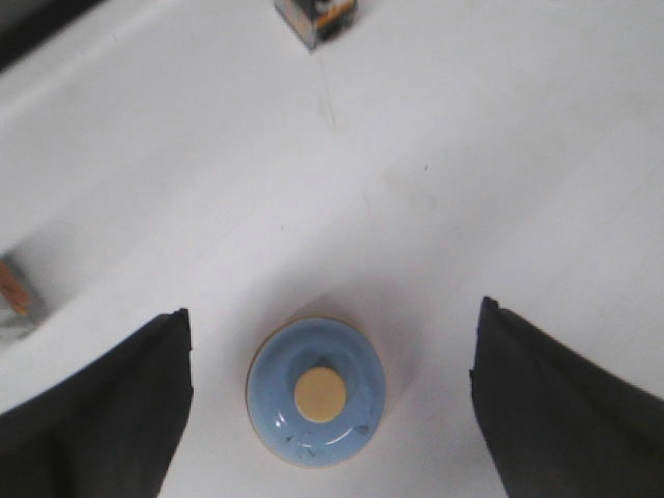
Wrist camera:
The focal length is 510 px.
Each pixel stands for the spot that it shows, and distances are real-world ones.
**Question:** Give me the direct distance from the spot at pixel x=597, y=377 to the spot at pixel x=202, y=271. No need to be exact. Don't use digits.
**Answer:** nineteen centimetres

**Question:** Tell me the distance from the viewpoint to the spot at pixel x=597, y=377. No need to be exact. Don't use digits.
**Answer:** eight centimetres

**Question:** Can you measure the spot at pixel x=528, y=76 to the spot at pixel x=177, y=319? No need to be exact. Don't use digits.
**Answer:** twenty-four centimetres

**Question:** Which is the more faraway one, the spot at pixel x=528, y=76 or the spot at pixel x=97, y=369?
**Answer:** the spot at pixel x=528, y=76

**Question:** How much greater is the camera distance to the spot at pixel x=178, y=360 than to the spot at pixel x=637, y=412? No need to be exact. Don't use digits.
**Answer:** three centimetres

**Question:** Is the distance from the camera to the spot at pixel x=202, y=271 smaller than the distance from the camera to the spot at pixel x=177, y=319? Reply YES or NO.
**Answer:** NO

